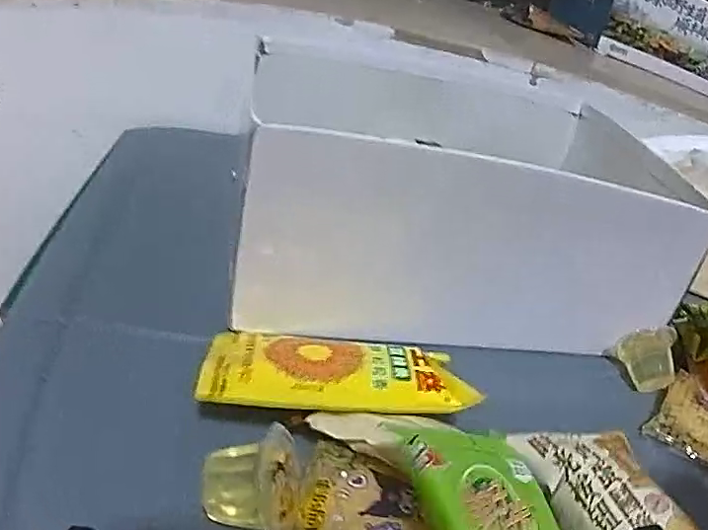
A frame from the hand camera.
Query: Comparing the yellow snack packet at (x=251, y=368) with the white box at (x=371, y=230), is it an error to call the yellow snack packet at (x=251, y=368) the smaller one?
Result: no
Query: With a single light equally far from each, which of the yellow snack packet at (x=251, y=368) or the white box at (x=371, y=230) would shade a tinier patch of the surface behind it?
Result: the yellow snack packet
